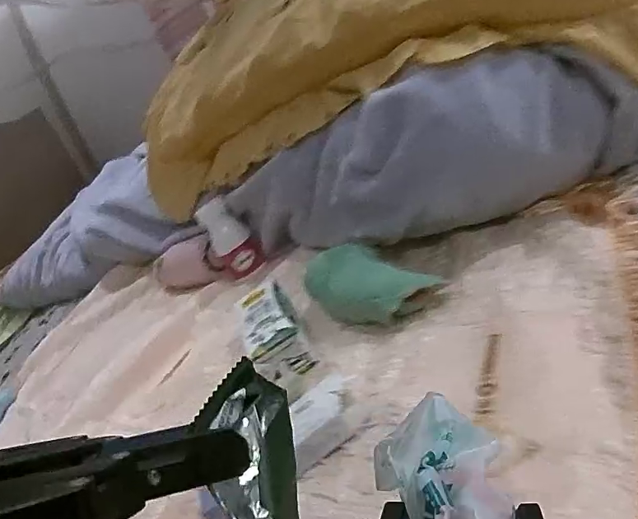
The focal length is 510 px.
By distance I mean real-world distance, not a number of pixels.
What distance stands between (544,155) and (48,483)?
35.8cm

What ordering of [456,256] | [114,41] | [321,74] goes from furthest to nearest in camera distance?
[114,41], [321,74], [456,256]

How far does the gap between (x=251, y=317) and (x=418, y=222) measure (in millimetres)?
164

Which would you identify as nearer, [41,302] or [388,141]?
[388,141]

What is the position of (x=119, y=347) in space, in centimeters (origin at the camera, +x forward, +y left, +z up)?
(68.0, 28.7, -10.6)

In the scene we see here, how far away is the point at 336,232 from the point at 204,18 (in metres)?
1.504

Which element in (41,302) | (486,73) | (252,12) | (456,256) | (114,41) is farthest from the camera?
(114,41)

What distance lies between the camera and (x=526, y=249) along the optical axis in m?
0.349

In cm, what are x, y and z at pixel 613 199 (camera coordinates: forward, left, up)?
(32.1, -20.5, 5.3)

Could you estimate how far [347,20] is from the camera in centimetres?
42.8

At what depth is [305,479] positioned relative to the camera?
289 millimetres

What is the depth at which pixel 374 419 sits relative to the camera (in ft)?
0.981

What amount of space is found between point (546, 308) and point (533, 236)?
0.286 feet

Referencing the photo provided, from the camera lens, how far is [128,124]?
6.872 ft

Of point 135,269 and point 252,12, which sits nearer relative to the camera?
point 252,12

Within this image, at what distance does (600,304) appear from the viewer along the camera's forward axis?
260 millimetres

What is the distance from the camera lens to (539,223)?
0.364 meters

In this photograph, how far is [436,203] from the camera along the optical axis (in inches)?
15.08

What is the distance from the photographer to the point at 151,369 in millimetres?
562

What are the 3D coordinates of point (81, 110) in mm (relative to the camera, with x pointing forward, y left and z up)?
(2136, 1127, 742)

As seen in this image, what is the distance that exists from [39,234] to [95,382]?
1.702 meters

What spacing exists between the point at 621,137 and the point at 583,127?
30mm

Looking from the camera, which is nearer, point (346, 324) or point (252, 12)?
point (346, 324)
